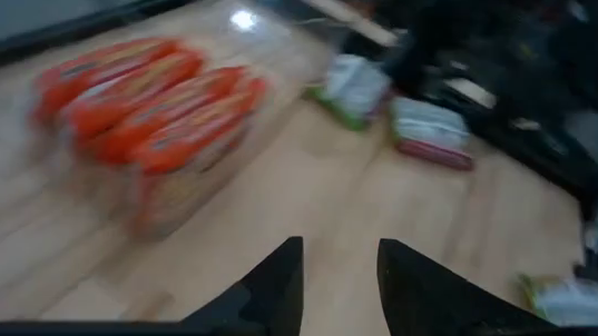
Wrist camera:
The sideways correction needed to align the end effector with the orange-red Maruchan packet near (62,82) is 7.7 in to the left.
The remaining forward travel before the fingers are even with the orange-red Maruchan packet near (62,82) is 7.0 in.
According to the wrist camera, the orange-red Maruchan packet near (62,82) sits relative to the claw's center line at 1.6 in up.
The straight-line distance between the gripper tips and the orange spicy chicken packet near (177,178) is 7.8 in.
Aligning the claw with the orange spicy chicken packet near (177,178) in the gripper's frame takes 4.4 in to the left and 1.1 in down.
